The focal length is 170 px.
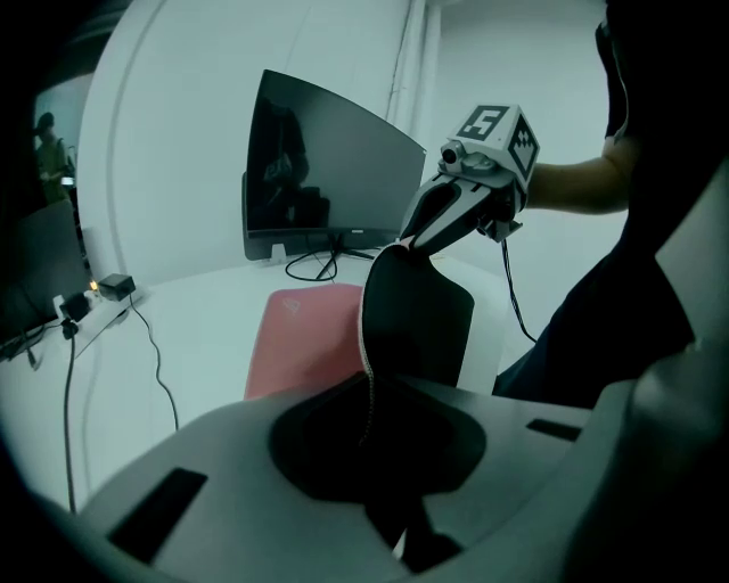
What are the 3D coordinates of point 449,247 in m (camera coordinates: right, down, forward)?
(0.515, -0.262, 1.002)

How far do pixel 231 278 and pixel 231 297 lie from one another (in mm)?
99

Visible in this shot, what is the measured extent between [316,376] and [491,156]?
0.31 metres

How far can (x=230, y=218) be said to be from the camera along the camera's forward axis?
1.257 ft

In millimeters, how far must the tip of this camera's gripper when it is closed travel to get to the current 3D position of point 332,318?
199

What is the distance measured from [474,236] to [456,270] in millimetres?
346

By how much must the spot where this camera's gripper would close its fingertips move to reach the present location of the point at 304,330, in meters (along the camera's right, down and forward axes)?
(-0.106, 0.012, 0.147)

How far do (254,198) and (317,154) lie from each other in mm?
177

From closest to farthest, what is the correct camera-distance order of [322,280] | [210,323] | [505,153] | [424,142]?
[505,153] → [210,323] → [322,280] → [424,142]

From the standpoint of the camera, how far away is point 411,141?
0.50m

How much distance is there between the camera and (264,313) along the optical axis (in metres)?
0.28

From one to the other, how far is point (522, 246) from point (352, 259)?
89.9cm

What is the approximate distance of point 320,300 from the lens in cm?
34.0

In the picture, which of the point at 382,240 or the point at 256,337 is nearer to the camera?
the point at 256,337

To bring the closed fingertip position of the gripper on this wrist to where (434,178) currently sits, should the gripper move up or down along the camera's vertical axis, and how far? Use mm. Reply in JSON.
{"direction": "up", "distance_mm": 198}

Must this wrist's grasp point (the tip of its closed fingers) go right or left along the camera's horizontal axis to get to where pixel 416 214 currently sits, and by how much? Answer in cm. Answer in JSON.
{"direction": "right", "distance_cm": 5.0}

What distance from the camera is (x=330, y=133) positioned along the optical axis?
324mm

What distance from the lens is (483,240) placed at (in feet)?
2.82

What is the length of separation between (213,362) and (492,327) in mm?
540

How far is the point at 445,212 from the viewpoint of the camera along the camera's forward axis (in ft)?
0.52

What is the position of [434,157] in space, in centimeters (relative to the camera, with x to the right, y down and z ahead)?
(40.6, -79.3, 84.8)

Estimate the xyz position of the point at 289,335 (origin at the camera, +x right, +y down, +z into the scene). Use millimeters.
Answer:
(-116, 70, 243)

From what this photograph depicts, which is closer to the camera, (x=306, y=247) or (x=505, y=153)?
(x=505, y=153)

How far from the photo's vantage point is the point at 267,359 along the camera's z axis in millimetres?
197

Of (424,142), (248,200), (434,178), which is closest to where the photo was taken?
(434,178)

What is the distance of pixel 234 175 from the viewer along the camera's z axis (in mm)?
347

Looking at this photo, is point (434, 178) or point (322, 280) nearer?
point (434, 178)
